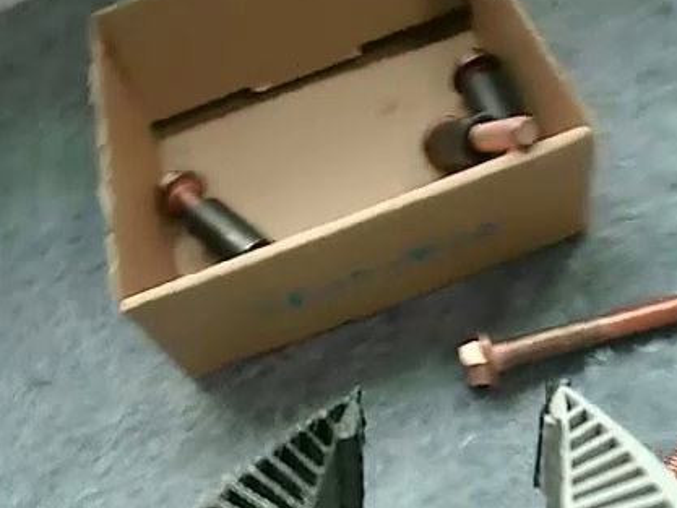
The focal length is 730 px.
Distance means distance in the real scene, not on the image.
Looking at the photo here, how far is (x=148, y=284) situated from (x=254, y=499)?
0.537ft

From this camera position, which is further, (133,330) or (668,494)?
(133,330)

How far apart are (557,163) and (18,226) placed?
0.771 feet

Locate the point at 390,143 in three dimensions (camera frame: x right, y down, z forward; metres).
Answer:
(0.021, -0.045, 0.302)

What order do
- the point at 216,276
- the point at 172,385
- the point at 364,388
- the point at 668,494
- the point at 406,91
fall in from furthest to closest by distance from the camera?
the point at 406,91 → the point at 172,385 → the point at 364,388 → the point at 216,276 → the point at 668,494

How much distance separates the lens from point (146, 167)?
307 mm

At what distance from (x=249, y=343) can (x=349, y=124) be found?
11.0cm

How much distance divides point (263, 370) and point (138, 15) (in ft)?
0.512

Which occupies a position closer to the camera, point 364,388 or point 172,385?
point 364,388

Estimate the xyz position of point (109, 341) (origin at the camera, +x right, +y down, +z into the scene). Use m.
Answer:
(-0.086, 0.033, 0.285)

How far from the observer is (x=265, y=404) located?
251 millimetres

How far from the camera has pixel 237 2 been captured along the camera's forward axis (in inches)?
12.34

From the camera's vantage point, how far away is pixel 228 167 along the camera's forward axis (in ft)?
1.042

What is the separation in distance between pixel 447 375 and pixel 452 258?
0.040m

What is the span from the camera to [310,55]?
12.97 inches

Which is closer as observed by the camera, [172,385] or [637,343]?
[637,343]

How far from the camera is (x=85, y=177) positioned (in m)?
0.342

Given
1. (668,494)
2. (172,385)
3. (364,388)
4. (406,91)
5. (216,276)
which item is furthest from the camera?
(406,91)

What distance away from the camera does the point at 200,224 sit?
11.17 inches

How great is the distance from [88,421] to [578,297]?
0.583 ft

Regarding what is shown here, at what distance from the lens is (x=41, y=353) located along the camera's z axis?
29.1 centimetres

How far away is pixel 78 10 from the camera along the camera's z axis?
421 millimetres

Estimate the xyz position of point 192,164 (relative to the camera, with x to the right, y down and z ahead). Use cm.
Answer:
(-6.2, -3.8, 32.4)
